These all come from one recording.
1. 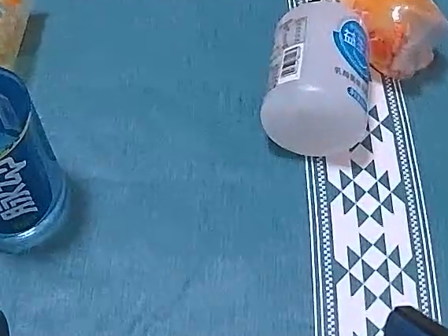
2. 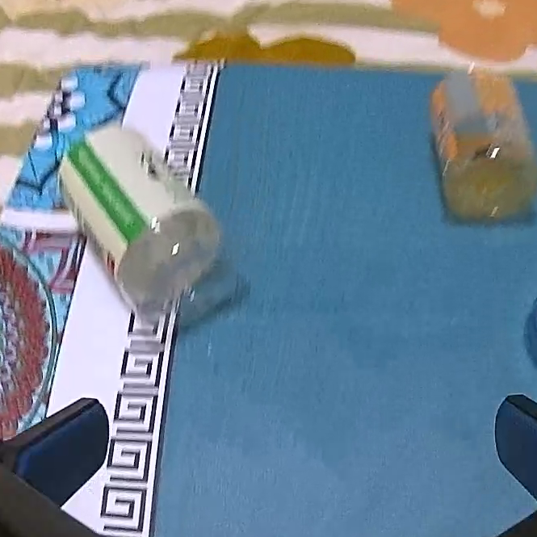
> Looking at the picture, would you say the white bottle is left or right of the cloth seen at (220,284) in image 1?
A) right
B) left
A
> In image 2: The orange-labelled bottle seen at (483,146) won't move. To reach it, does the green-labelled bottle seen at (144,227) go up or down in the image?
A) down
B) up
B
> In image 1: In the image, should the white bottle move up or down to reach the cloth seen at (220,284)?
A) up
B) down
B
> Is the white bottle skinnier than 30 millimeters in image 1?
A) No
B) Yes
A
